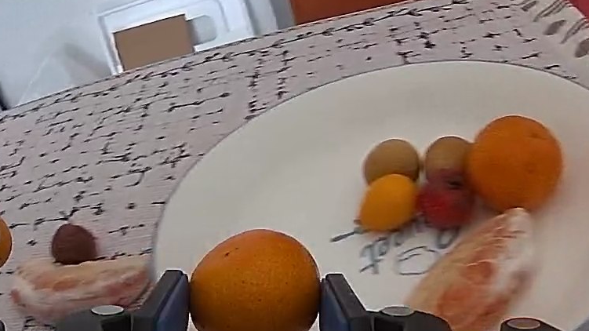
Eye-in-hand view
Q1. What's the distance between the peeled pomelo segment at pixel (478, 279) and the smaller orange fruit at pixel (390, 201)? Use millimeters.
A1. It comes to 63 millimeters.

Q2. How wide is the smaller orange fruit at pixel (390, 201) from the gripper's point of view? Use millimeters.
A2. I'd say 24 millimeters.

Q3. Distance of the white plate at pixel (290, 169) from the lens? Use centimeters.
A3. It's about 29.8 centimeters away.

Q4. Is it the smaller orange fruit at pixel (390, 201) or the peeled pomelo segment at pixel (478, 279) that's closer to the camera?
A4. The peeled pomelo segment, I think.

